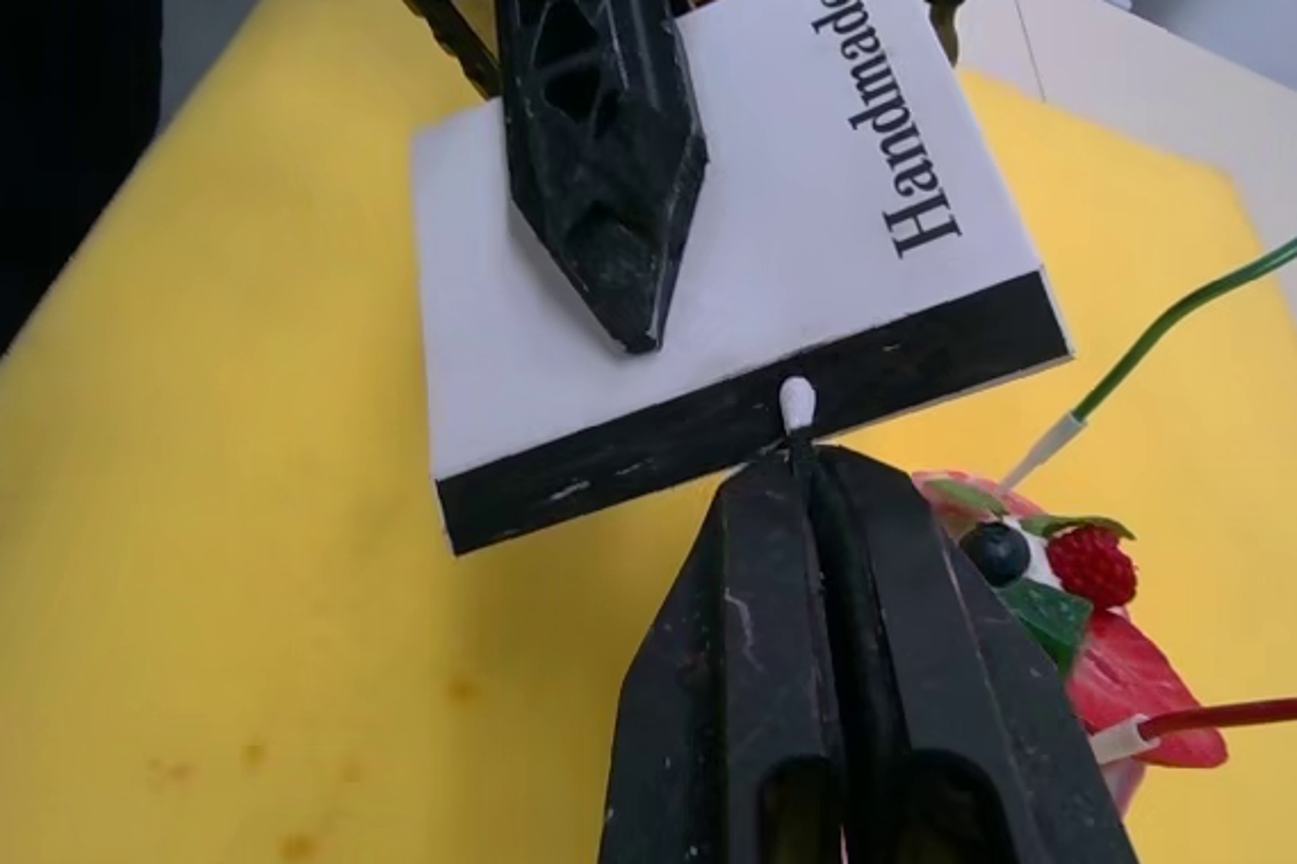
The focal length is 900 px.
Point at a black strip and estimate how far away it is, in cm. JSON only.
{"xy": [981, 338], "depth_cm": 12.0}
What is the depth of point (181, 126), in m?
0.251
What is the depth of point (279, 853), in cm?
16.7
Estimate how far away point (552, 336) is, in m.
0.131
